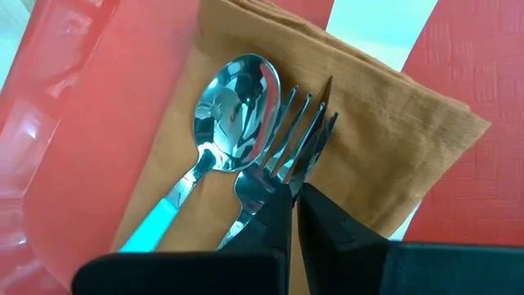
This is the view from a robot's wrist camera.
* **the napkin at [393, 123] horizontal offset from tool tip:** 3.8 centimeters right.
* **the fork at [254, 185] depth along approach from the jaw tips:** 1.5 centimeters.
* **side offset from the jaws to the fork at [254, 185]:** 1.6 centimeters left.
